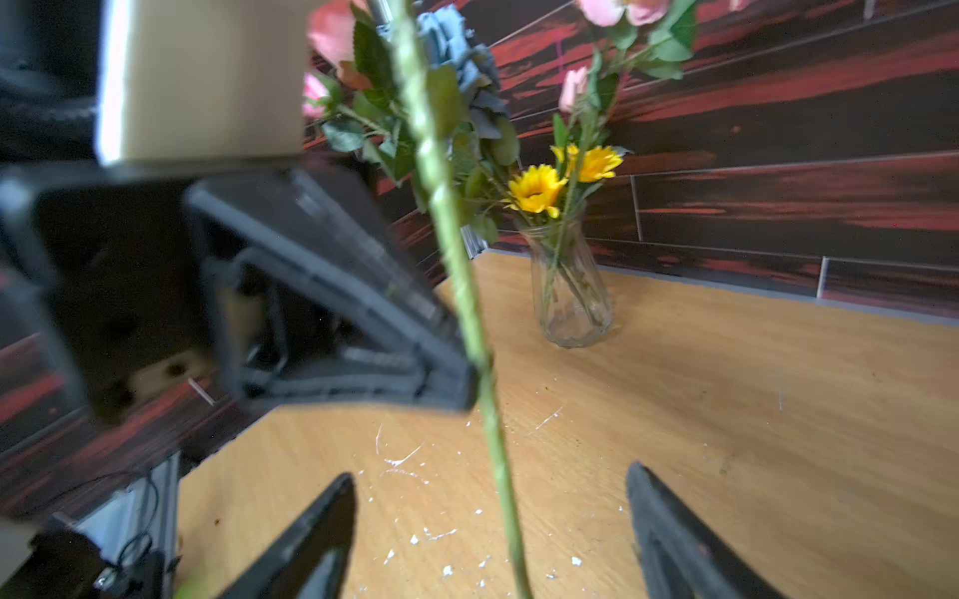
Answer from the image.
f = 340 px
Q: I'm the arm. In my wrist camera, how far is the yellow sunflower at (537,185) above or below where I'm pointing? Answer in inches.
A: up by 0.8 in
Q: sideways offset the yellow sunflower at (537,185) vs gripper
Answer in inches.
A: right by 2.3 in
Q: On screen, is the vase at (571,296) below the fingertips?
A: no
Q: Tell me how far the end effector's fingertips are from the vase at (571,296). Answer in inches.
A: around 14.6 in
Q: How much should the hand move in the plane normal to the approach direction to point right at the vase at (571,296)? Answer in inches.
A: right by 4.3 in; down by 4.3 in
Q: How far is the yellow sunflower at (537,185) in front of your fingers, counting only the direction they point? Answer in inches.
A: around 13.6 in
